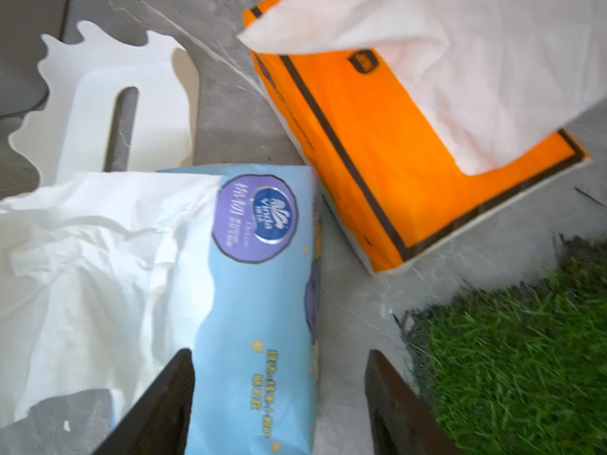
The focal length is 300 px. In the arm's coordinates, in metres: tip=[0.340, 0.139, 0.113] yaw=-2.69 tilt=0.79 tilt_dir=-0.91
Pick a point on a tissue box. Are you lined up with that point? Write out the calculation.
Tissue box: at (400, 194)
Going straight down, the gripper lands at: (295, 342)
Gap right in the image ~ 0.049 m
Gap up in the image ~ 0.060 m
Image right, in the arm's axes = (cos(yaw), sin(yaw)) = (cos(-2.69), sin(-2.69)) = (-0.900, -0.436)
Image up, in the arm's axes = (-sin(yaw), cos(yaw)) = (0.436, -0.900)
Move = gap right * image right + gap up * image up = 0.049 * (-0.900, -0.436) + 0.060 * (0.436, -0.900) = (-0.018, -0.075) m
New position = tip + move = (0.340, 0.139) + (-0.018, -0.075) = (0.322, 0.064) m
Distance to move = sqrt((-0.018)**2 + (-0.075)**2) = 0.077 m
Lined up (within 0.02 m)? 0.077 >= 0.02, so no
